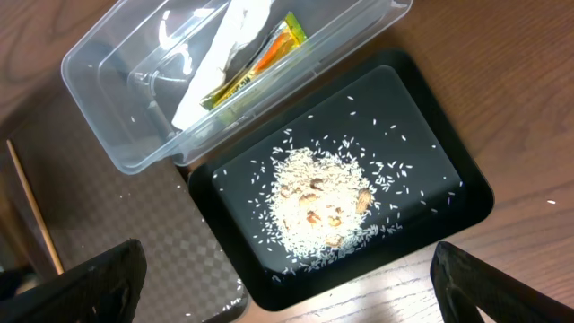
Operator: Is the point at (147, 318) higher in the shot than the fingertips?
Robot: no
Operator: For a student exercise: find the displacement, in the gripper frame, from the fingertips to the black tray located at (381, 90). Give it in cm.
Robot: right 10.1 / up 1.1 / forward 23.8
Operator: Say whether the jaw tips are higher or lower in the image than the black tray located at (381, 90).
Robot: lower
